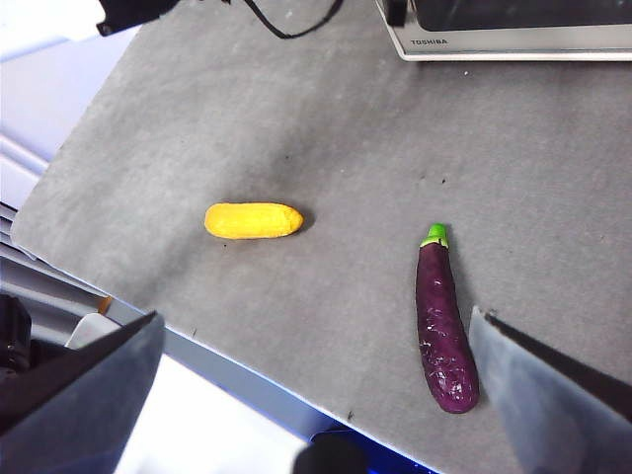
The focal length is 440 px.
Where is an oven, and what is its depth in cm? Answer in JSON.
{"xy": [510, 28], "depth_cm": 42.0}
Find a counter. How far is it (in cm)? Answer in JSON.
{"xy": [327, 127], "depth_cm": 56.3}
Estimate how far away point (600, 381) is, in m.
0.091
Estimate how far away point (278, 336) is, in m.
0.469
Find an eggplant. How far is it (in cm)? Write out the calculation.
Pixel: (445, 319)
Opposite edges: (422, 241), (459, 413)
Apparent size = √((459 − 422)² + (413 − 241)²) = 176 px
Physical size ≈ 15.3 cm
Distance from the camera = focal length × physical size / apparent size = 440 × 15.3 / 176 = 38.2 cm
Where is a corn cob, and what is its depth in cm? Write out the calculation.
Pixel: (253, 220)
Opposite edges: (254, 202), (254, 238)
Apparent size = 238 − 202 = 36 px
Physical size ≈ 4.1 cm
Distance from the camera = focal length × physical size / apparent size = 440 × 4.1 / 36 = 50.1 cm
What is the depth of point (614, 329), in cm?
33.8
